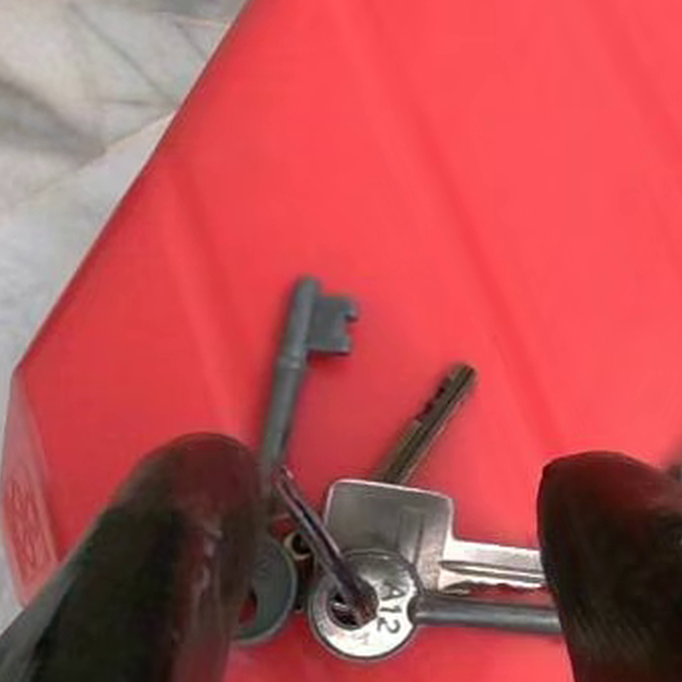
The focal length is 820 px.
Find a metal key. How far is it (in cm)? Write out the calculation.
Location: (408, 521)
Opposite edges: (330, 493), (535, 588)
Size in pixels = sqrt((535 - 330)**2 + (588 - 493)**2) = 226 px
Actual size ~ 3.9 cm
Depth = focal length * actual size / size in pixels = 820 * 3.9 / 226 = 14.2 cm
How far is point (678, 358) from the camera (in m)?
0.154
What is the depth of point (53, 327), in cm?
15.3
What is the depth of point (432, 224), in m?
0.158
